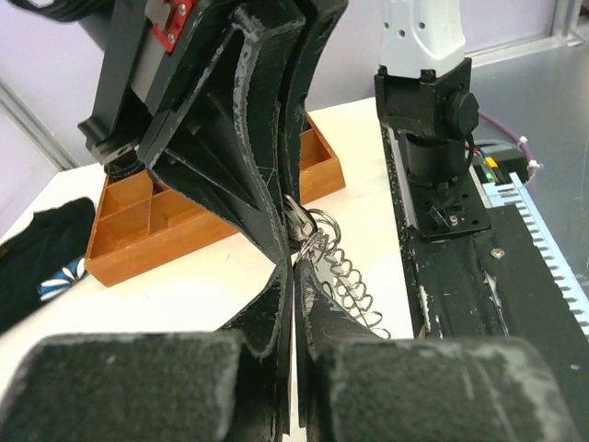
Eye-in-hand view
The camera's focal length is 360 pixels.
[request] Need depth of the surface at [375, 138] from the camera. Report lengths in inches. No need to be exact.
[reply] 21 in
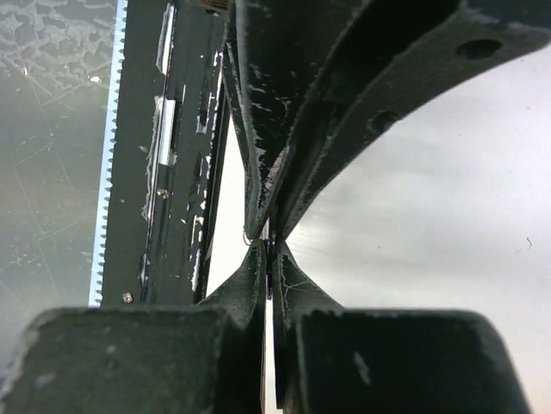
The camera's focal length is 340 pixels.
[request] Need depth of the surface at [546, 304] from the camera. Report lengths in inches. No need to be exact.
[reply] 12 in
